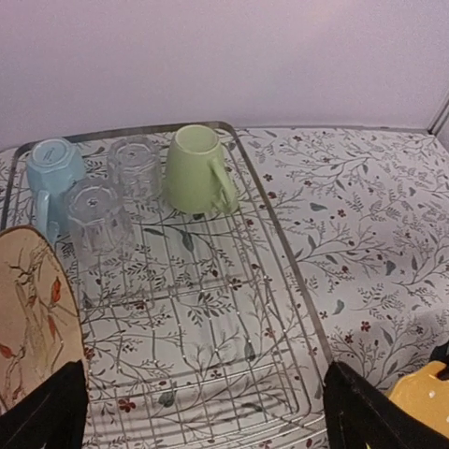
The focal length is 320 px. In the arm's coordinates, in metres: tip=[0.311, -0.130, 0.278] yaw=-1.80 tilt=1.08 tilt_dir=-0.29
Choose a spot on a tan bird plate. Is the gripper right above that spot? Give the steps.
Tan bird plate: pixel (27, 322)
Going straight down, the gripper lands at: (175, 410)
Gap right in the image ≈ -0.141 m
Gap up in the image ≈ 0.058 m
Image right, in the arm's axes = (cos(yaw), sin(yaw)) = (cos(-1.80), sin(-1.80)) = (-0.227, -0.974)
Image up, in the arm's axes = (-sin(yaw), cos(yaw)) = (0.974, -0.227)
Move = gap right × image right + gap up × image up = -0.141 × (-0.227, -0.974) + 0.058 × (0.974, -0.227) = (0.088, 0.124) m
Target = tip + move = (0.311, -0.130) + (0.088, 0.124) = (0.399, -0.006) m
Length of the move = √(0.088² + 0.124²) = 0.152 m
Lined up (within 0.02 m)? 0.152 ≥ 0.02, so no
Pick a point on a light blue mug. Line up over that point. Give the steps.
Light blue mug: pixel (54, 163)
Going straight down, the gripper lands at: (175, 410)
Gap right in the image ≈ -0.155 m
Gap up in the image ≈ 0.231 m
Image right, in the arm's axes = (cos(yaw), sin(yaw)) = (cos(-1.80), sin(-1.80)) = (-0.227, -0.974)
Image up, in the arm's axes = (-sin(yaw), cos(yaw)) = (0.974, -0.227)
Move = gap right × image right + gap up × image up = -0.155 × (-0.227, -0.974) + 0.231 × (0.974, -0.227) = (0.260, 0.099) m
Target = tip + move = (0.311, -0.130) + (0.260, 0.099) = (0.571, -0.031) m
Length of the move = √(0.260² + 0.099²) = 0.278 m
Lined up already (within 0.02 m)? 0.278 ≥ 0.02, so no
